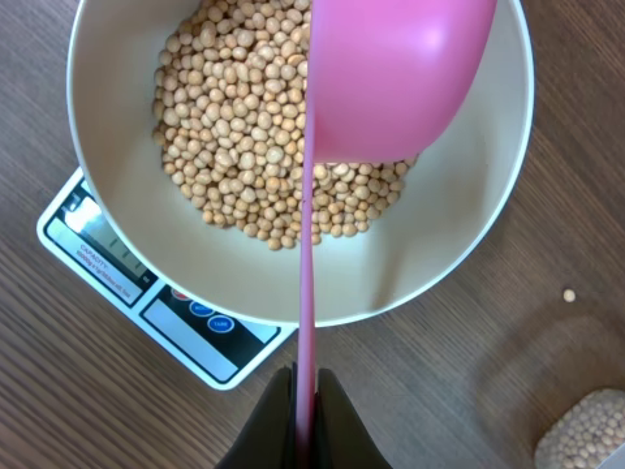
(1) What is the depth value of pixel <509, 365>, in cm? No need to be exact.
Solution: 28 centimeters.
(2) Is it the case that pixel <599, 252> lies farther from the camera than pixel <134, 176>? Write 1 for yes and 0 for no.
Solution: 1
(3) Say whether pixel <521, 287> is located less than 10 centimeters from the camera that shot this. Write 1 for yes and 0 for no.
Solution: 0
